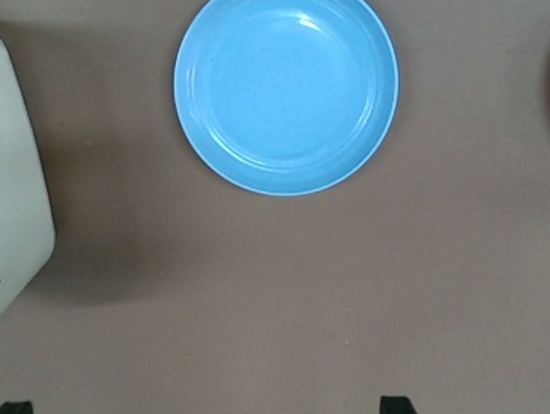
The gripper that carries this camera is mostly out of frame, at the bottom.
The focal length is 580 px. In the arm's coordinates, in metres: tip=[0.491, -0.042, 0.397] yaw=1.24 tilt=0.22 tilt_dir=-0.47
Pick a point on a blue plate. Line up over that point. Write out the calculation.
Blue plate: at (284, 82)
Going straight down, the gripper lands at: (249, 130)
Error right in the picture ≈ 0.032 m
Error up in the picture ≈ 0.044 m
Picture right, in the arm's axes = (cos(yaw), sin(yaw)) = (cos(1.24), sin(1.24)) = (0.325, 0.946)
Picture up, in the arm's axes = (-sin(yaw), cos(yaw)) = (-0.946, 0.325)
Move = error right * picture right + error up * picture up = 0.032 * (0.325, 0.946) + 0.044 * (-0.946, 0.325) = (-0.031, 0.045) m
Goal = tip + move = (0.491, -0.042) + (-0.031, 0.045) = (0.460, 0.003) m
Distance to move = sqrt((-0.031)^2 + 0.045^2) = 0.055 m
Already lined up (within 0.02 m)? 0.055 >= 0.02, so no
